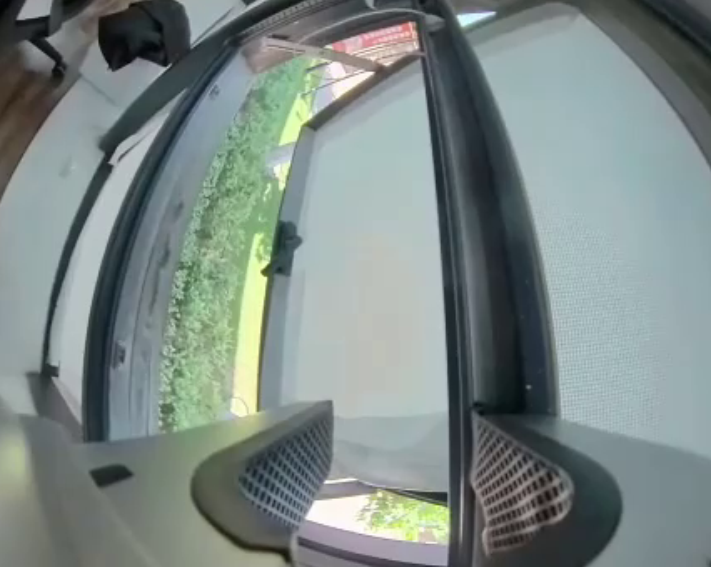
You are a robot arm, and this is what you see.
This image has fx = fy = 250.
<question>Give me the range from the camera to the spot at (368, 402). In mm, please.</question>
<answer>It's roughly 355mm from the lens.</answer>
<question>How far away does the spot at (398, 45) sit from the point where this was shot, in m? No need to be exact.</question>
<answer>0.46m from the camera.</answer>
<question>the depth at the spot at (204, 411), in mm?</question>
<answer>Depth: 3145mm.</answer>
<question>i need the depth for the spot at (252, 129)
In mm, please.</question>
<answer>Roughly 2848mm.</answer>
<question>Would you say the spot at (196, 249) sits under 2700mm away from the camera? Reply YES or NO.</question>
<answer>NO</answer>
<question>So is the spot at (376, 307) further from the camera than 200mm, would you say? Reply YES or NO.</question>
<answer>YES</answer>
